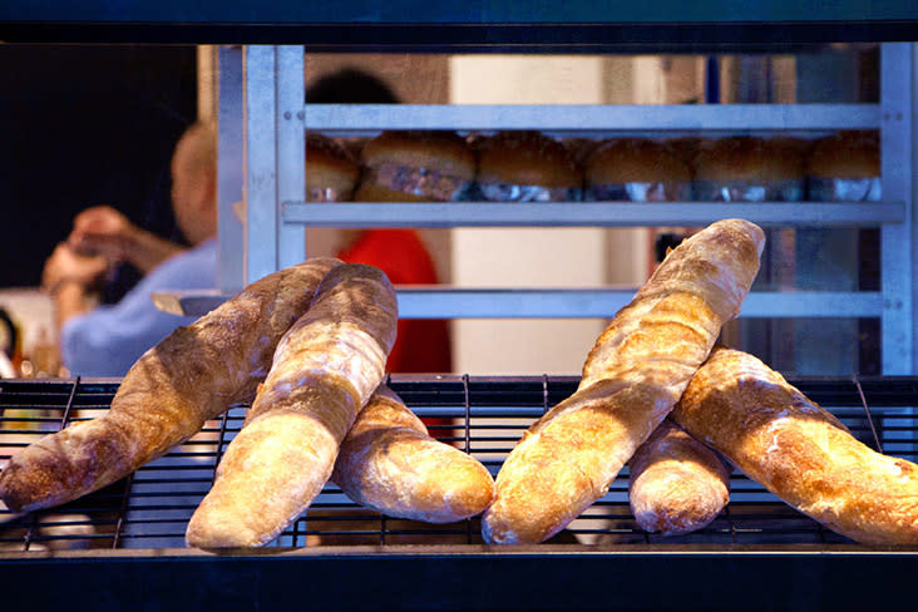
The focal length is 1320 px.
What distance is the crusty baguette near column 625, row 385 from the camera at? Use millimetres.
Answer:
1249 mm
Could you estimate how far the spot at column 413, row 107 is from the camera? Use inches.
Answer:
71.6 in
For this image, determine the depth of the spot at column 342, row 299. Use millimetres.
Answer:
1330 mm
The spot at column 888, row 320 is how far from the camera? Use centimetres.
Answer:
182.2 cm
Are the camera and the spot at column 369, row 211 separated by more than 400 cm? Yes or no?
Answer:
No
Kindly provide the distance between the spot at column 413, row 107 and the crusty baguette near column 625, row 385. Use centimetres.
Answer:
70.3 cm
